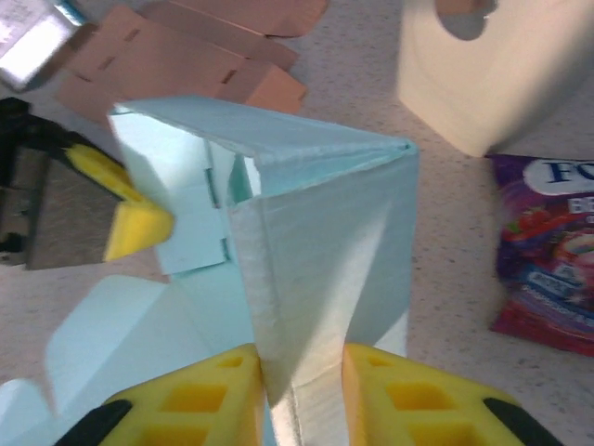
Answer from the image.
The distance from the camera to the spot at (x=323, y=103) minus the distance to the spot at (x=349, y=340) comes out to 26.7 cm.
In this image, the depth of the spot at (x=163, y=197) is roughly 20.1 cm.
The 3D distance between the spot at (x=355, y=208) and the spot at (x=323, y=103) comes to 30.4 cm.
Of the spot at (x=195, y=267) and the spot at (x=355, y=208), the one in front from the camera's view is the spot at (x=355, y=208).
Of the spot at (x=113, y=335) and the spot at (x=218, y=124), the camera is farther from the spot at (x=113, y=335).
